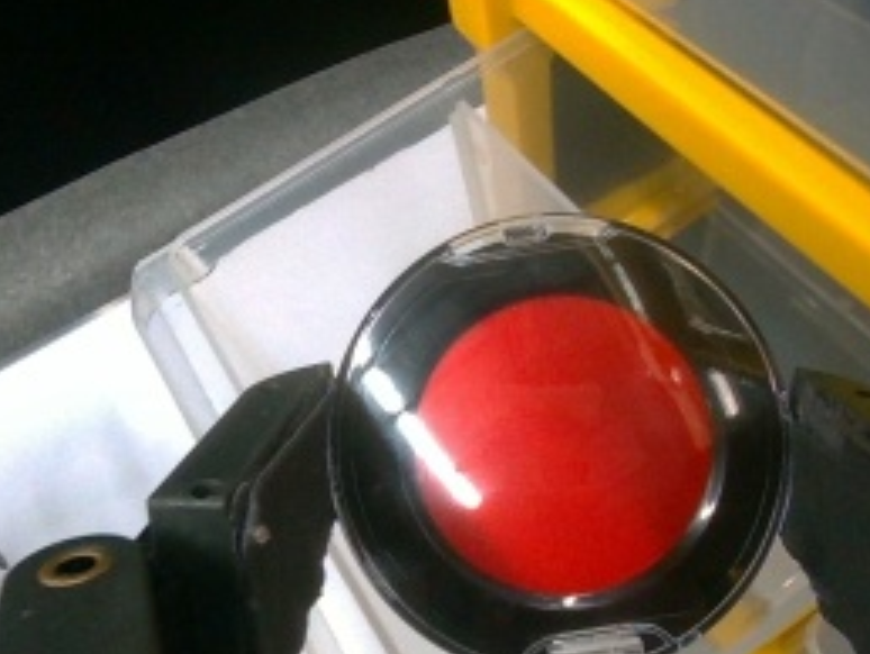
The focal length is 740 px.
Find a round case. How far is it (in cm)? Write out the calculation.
Location: (558, 443)
Endpoints: (332, 446), (784, 446)
Size in the image = 784 - 332 = 452 px
Real size ≈ 5.2 cm
Distance from the camera = focal length · real size / size in the image = 740 · 5.2 / 452 = 8.5 cm
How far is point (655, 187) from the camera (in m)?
0.226
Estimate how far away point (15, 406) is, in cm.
37.1
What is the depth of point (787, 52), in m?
0.109
